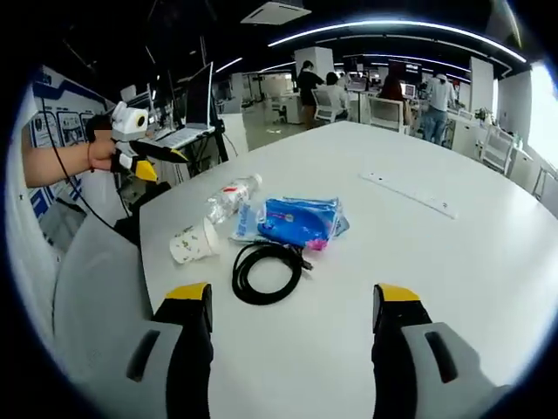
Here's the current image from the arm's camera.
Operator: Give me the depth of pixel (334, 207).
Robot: Pixel (334, 207) sits about 331 mm away.
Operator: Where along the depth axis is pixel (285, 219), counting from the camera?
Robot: That's 335 mm.
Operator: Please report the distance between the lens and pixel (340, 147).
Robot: Maybe 675 mm.
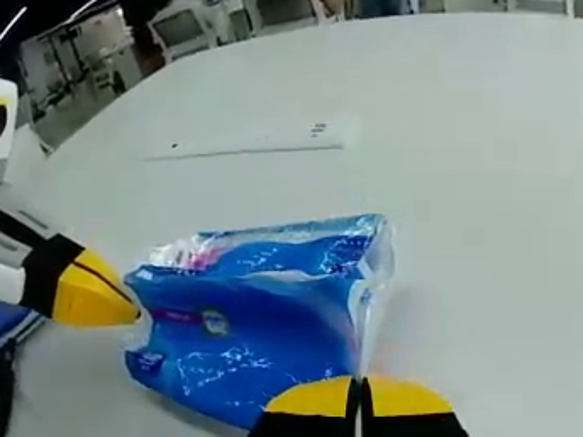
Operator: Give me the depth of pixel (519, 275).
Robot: Pixel (519, 275) sits about 166 mm away.
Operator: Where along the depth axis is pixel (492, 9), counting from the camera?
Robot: That's 2149 mm.
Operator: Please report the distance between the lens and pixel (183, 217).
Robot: Maybe 309 mm.
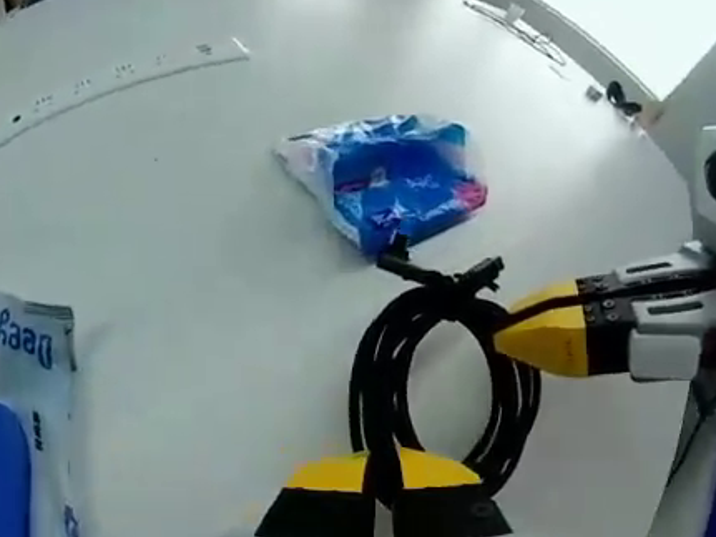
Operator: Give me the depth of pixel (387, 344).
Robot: Pixel (387, 344) sits about 136 mm away.
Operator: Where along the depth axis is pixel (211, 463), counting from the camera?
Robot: That's 121 mm.
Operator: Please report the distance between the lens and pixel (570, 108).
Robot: Maybe 577 mm.
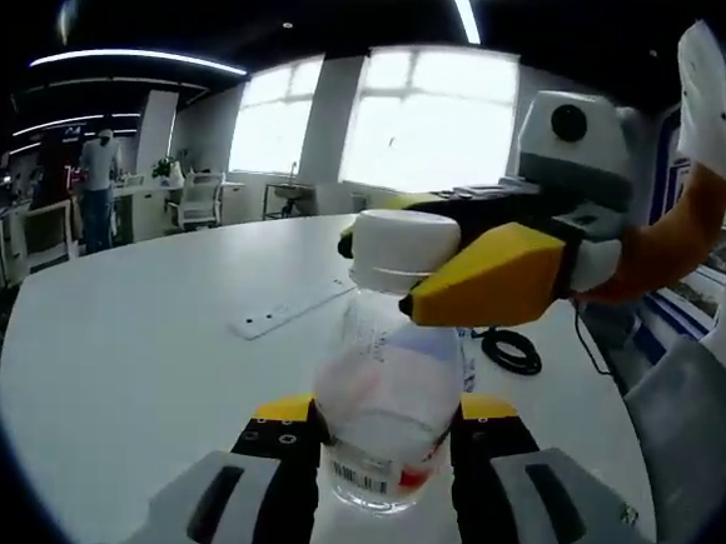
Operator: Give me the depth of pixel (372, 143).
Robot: Pixel (372, 143) sits about 2675 mm away.
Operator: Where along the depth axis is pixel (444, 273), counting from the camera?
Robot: That's 64 mm.
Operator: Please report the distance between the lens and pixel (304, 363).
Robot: Maybe 295 mm.
